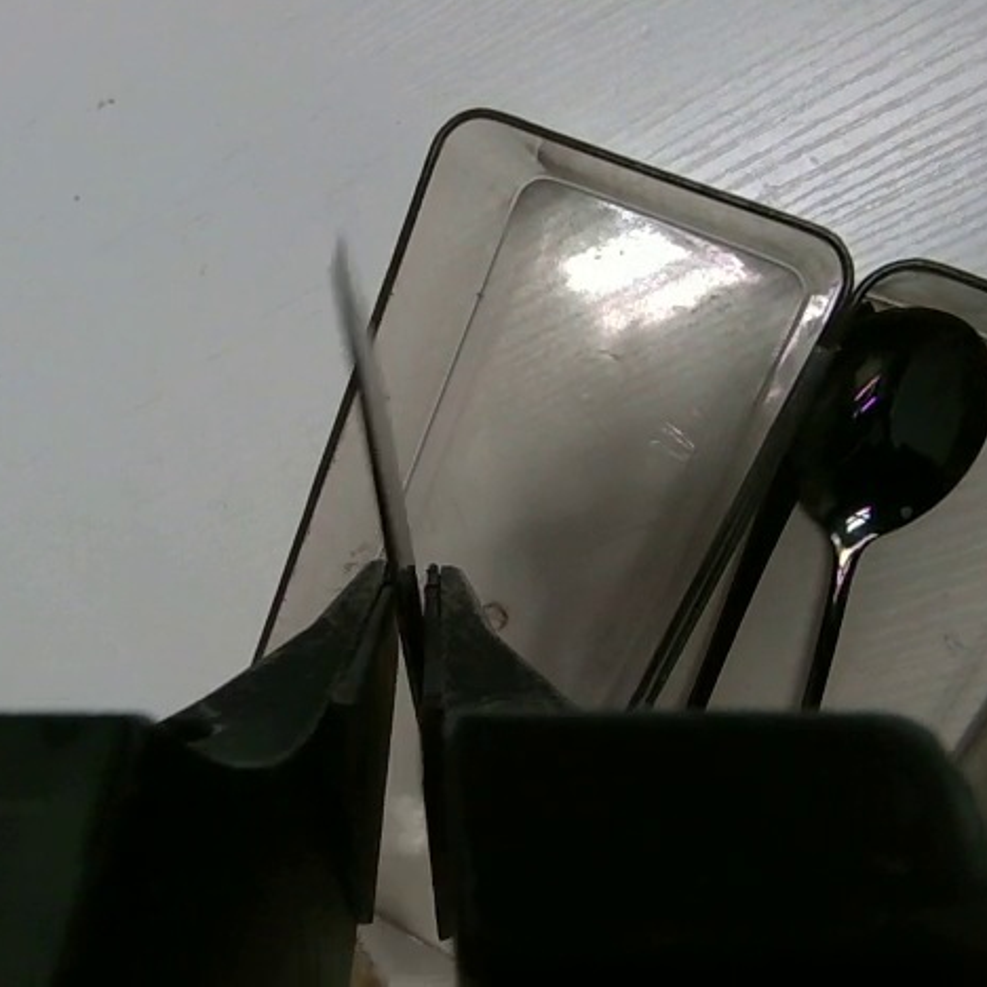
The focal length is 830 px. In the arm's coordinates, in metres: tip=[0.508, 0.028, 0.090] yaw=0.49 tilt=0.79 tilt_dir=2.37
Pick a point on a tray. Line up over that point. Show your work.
Tray: at (663, 184)
Spot straight below the gripper: (510, 512)
Error right in the image ≈ 0.038 m
Error up in the image ≈ 0.082 m
Image right, in the arm's axes = (cos(yaw), sin(yaw)) = (cos(0.49), sin(0.49)) = (0.882, 0.471)
Image up, in the arm's axes = (-sin(yaw), cos(yaw)) = (-0.471, 0.882)
Move = error right × image right + error up × image up = 0.038 × (0.882, 0.471) + 0.082 × (-0.471, 0.882) = (-0.005, 0.090) m
Target = tip + move = (0.508, 0.028) + (-0.005, 0.090) = (0.503, 0.118) m
Length of the move = √((-0.005)² + 0.090²) = 0.090 m
Lined up before the move (within 0.02 m)? 0.090 ≥ 0.02, so no
